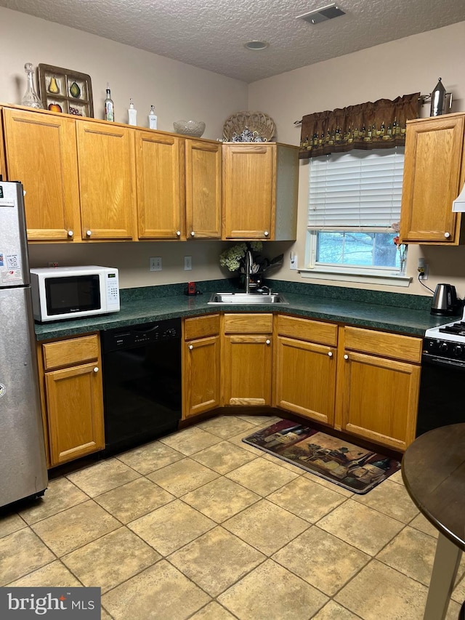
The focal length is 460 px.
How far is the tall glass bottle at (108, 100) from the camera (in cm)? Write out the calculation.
Opposite edges: (108, 83), (108, 121)
Physical size ≈ 25.7 cm
Size in the image = 121 − 83 = 38 px
Distance from the camera = focal length × physical size ÷ size in the image = 460 × 25.7 ÷ 38 = 311.1 cm
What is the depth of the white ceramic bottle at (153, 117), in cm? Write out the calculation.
Opposite edges: (152, 105), (152, 129)
Physical size ≈ 18.2 cm
Size in the image = 129 − 105 = 24 px
Distance from the camera = focal length × physical size ÷ size in the image = 460 × 18.2 ÷ 24 = 348.8 cm
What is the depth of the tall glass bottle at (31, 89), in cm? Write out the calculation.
Opposite edges: (26, 63), (36, 108)
Physical size ≈ 27.9 cm
Size in the image = √((36 − 26)² + (108 − 63)²) = 46 px
Distance from the camera = focal length × physical size ÷ size in the image = 460 × 27.9 ÷ 46 = 279.0 cm
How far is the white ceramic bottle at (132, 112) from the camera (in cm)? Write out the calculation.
Opposite edges: (132, 98), (132, 126)
Physical size ≈ 19.4 cm
Size in the image = 126 − 98 = 28 px
Distance from the camera = focal length × physical size ÷ size in the image = 460 × 19.4 ÷ 28 = 318.7 cm
